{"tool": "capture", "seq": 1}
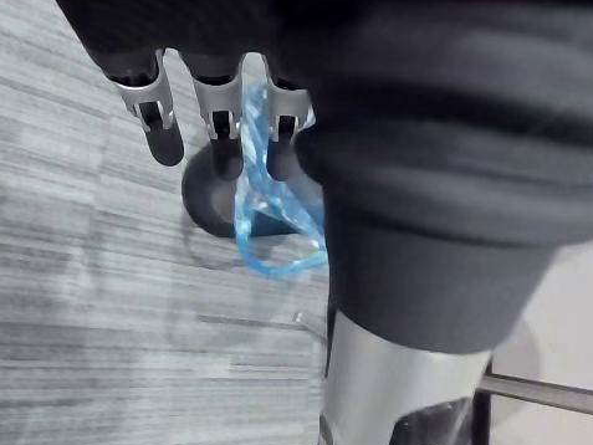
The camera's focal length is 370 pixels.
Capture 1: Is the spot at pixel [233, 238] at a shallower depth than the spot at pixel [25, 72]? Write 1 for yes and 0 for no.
0

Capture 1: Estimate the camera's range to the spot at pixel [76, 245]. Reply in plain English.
Roughly 52.1 centimeters.

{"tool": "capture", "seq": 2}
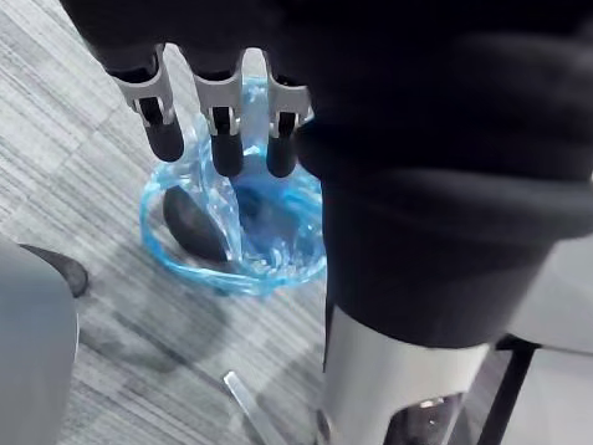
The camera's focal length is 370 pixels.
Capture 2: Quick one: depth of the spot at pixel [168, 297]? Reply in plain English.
About 58.1 centimeters.

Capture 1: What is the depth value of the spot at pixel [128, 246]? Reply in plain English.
Roughly 55.8 centimeters from the viewpoint.

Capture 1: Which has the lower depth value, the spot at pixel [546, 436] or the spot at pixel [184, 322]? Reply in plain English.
The spot at pixel [184, 322] is the nearer one.

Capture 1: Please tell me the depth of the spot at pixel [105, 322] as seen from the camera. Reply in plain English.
It's roughly 53.6 centimeters from the lens.

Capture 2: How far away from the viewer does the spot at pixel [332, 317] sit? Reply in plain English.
Estimated at 7.3 centimeters.

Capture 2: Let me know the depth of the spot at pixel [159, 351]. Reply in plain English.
The camera is 57.1 centimeters from the spot at pixel [159, 351].

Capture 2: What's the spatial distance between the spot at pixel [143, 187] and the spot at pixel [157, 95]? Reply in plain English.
~46.5 centimeters

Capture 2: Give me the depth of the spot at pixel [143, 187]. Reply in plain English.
Somewhere near 57.2 centimeters.

